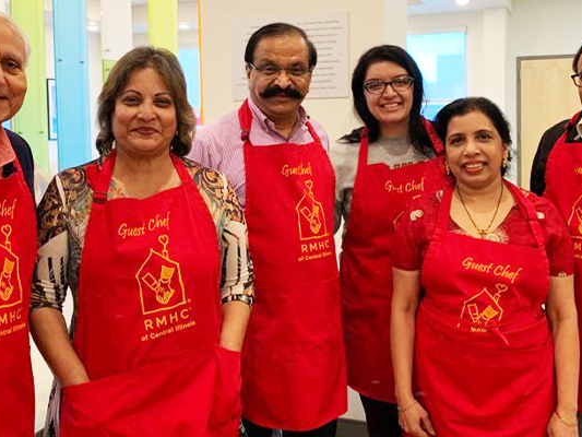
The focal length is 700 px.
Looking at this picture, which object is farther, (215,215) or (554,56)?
(554,56)

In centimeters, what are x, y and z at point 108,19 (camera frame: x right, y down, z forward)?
(-121, -132, 463)

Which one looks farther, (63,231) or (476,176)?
(476,176)

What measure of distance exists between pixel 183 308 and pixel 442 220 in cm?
66

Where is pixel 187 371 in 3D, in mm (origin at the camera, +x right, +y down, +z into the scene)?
(-216, 320, 1462)

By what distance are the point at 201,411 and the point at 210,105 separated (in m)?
1.67

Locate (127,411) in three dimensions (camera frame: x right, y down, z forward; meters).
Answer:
(-0.33, 0.38, 1.39)

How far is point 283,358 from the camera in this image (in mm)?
1814

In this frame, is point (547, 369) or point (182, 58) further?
point (182, 58)

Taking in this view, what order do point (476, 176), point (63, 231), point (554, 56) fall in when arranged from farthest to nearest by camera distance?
point (554, 56) → point (476, 176) → point (63, 231)

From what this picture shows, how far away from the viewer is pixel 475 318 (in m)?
1.64

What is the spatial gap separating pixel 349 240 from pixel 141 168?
0.74 metres

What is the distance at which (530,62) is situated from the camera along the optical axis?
8.84 meters

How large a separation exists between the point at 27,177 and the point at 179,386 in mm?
536

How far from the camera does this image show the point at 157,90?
1.45 meters

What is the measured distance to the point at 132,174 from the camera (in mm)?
1506

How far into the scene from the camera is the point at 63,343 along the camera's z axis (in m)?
1.42

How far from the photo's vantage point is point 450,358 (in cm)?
168

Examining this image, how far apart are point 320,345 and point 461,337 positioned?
0.38 m

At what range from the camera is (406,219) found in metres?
1.77

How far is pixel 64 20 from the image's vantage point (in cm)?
404

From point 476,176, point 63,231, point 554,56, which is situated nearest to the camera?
point 63,231

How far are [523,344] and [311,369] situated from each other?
0.53 m
